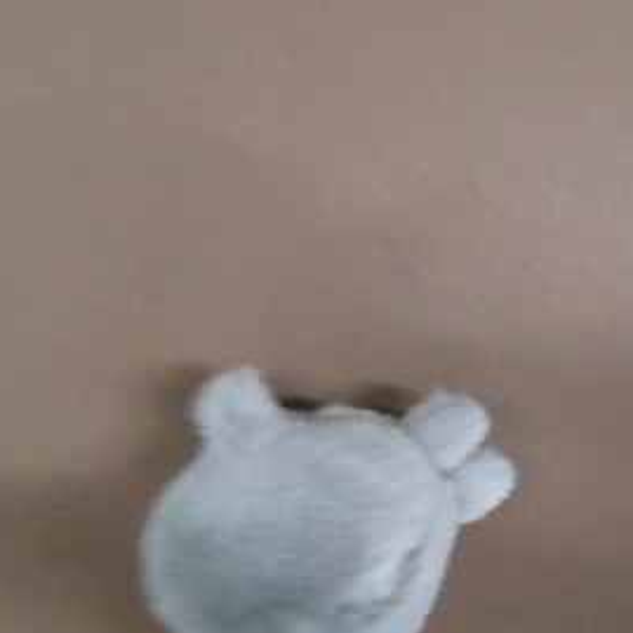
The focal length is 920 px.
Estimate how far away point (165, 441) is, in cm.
28.2
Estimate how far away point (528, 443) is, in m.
0.316
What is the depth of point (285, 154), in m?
0.278
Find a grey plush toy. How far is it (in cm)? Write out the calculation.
Location: (307, 584)
Endpoints: (173, 480), (426, 619)
Size in the image = sqrt((426 - 173)^2 + (619 - 480)^2) = 289 px
Physical size ≈ 7.9 cm
Depth = focal length * physical size / size in the image = 920 * 7.9 / 289 = 25.1 cm
